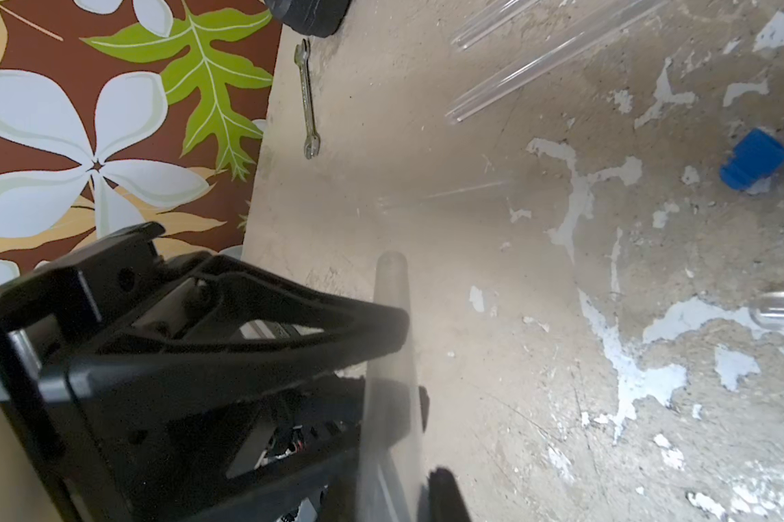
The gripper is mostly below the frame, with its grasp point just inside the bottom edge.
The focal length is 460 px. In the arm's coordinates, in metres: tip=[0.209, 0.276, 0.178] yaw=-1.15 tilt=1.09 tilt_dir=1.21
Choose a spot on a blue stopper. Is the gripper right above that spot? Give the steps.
Blue stopper: pixel (760, 155)
Spot straight below the gripper: (714, 426)
Offset right in the image: about 0.033 m
Offset up in the image: about 0.098 m
Image right, in the arm's axes = (cos(yaw), sin(yaw)) = (cos(-1.15), sin(-1.15)) = (0.408, -0.913)
Image up, in the arm's axes = (-sin(yaw), cos(yaw)) = (0.913, 0.408)
Move = offset right * image right + offset up * image up = 0.033 * (0.408, -0.913) + 0.098 * (0.913, 0.408) = (0.103, 0.010) m
Goal = tip + move = (0.209, 0.276) + (0.103, 0.010) = (0.312, 0.286) m
Distance to move = sqrt(0.103^2 + 0.010^2) = 0.103 m
Lined up (within 0.02 m)? 0.103 >= 0.02, so no
